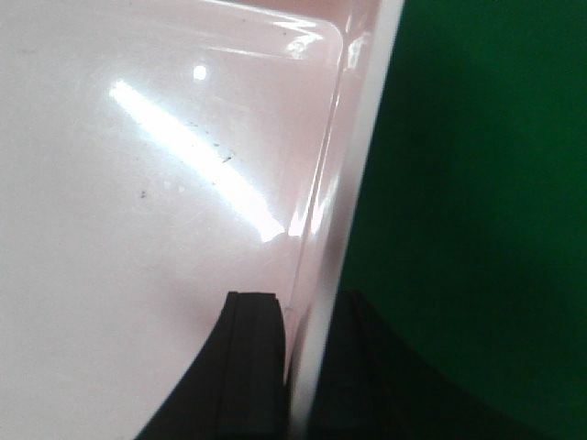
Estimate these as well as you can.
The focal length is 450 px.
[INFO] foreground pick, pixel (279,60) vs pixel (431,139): Pixel (279,60).
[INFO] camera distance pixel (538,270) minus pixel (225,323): 141 mm.
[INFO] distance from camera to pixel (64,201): 202 mm.
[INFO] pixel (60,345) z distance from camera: 201 mm.
